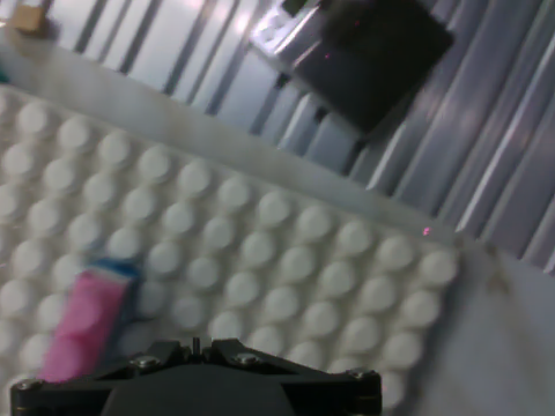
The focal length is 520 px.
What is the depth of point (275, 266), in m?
0.39
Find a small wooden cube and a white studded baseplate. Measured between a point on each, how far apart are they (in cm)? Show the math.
Small wooden cube: at (31, 24), depth ≈ 40.0 cm
White studded baseplate: at (275, 272), depth ≈ 38.7 cm
Difference in the image plane ≈ 26.3 cm
Depth difference = 40.0 − 38.7 = 1.3 cm
Straight-line distance = √(difference in the image plane² + depth difference²) = √(26.3² + 1.3²) = 26.3 cm
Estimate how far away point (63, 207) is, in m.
0.39
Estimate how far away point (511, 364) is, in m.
0.42
